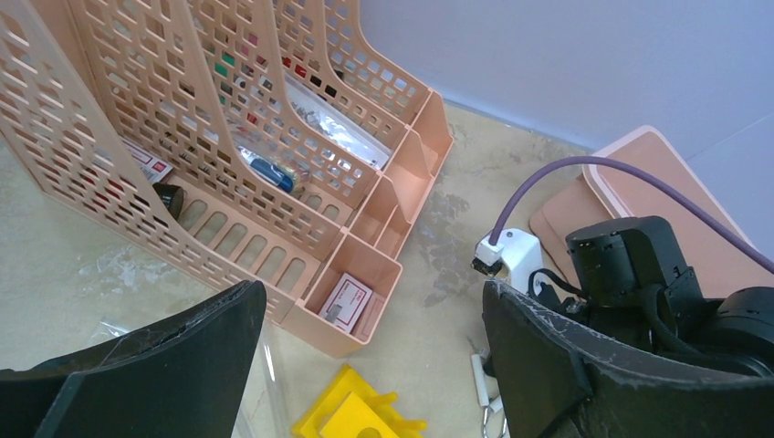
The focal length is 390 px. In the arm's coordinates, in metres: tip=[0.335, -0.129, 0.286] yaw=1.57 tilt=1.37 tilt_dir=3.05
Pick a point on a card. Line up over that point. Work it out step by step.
Card: pixel (346, 299)
Going straight down, the gripper lands at: (271, 383)
Gap right in the picture: about 0.062 m
Gap up in the picture: about 0.083 m
Picture right, in the arm's axes = (cos(yaw), sin(yaw)) = (cos(1.57), sin(1.57)) = (0.001, 1.000)
Picture up, in the arm's axes = (-sin(yaw), cos(yaw)) = (-1.000, 0.001)
Move = gap right * picture right + gap up * picture up = 0.062 * (0.001, 1.000) + 0.083 * (-1.000, 0.001) = (-0.083, 0.062) m
New position = tip + move = (0.335, -0.129) + (-0.083, 0.062) = (0.252, -0.067) m
Length of the move = sqrt((-0.083)^2 + 0.062^2) = 0.104 m
Lined up before the move (within 0.02 m)? 0.104 >= 0.02, so no
